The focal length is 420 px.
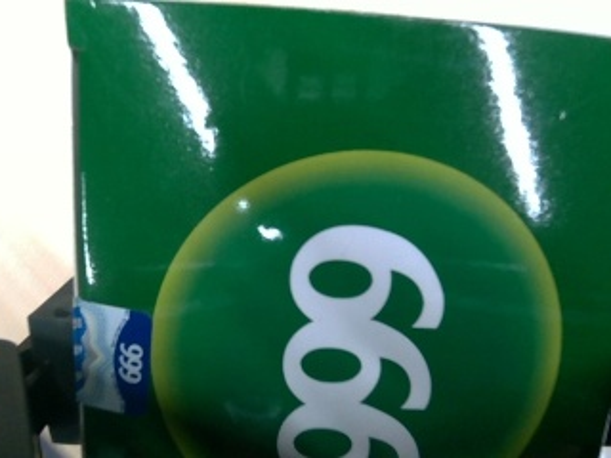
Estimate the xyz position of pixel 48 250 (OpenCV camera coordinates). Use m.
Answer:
(-0.110, 0.009, 0.171)

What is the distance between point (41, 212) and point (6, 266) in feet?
0.093

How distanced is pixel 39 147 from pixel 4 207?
29mm

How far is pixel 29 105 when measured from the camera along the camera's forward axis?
0.165 m

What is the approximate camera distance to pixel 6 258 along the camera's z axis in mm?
171

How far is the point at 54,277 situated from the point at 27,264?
0.013 meters

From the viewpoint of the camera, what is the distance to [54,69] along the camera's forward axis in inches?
6.48

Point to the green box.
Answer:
(358,237)

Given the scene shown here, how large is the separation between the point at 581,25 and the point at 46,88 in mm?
225

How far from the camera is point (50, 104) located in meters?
0.166

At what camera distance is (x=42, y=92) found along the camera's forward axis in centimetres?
16.5

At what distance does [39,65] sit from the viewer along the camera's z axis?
164mm

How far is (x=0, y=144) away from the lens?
166 millimetres

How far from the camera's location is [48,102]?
166 mm

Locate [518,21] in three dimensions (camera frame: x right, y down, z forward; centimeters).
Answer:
(8.9, -8.7, 17.8)
